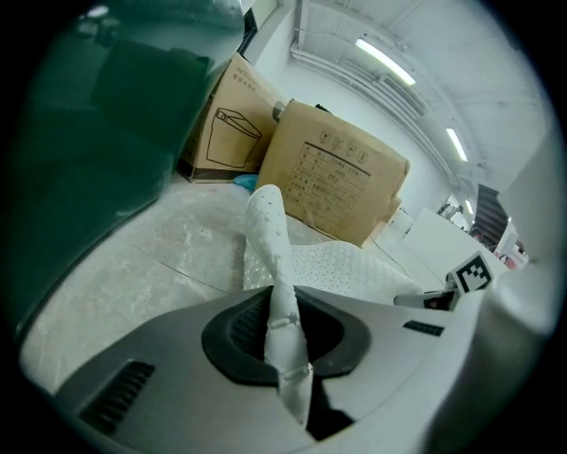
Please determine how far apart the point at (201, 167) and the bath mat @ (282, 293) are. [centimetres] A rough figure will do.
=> 59 cm
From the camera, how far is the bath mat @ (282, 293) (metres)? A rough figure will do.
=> 0.10 m
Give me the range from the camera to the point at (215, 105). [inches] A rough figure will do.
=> 14 in
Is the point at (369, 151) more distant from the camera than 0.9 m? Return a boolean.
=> false
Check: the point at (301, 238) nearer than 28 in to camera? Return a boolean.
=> true
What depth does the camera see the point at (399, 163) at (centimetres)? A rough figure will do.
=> 39 cm
